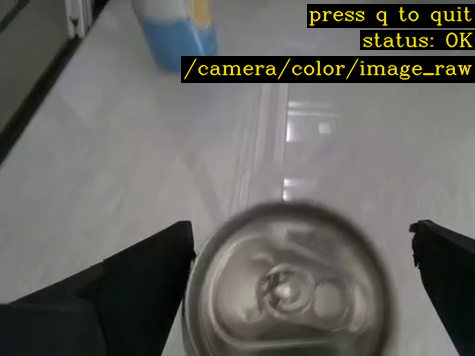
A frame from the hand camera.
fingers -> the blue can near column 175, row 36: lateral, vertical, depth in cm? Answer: left 10.0 cm, up 7.6 cm, forward 21.4 cm
